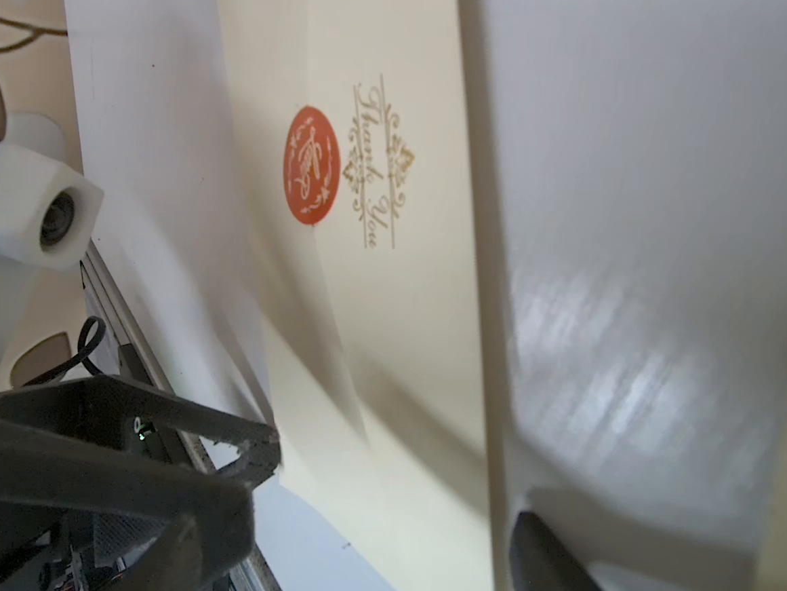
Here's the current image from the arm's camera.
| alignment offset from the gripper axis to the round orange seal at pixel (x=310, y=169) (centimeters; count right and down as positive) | [-1.3, -5.7] |
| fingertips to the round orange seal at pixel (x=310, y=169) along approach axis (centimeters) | 7.1 |
